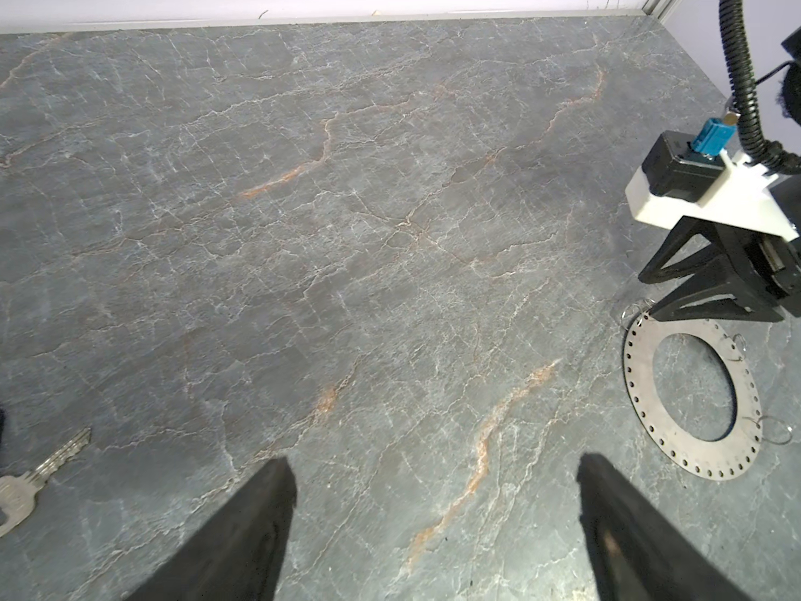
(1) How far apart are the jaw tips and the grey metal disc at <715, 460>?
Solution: 32.6 cm
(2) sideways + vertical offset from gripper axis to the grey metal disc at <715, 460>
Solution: right: 23.8 cm, then down: 17.5 cm
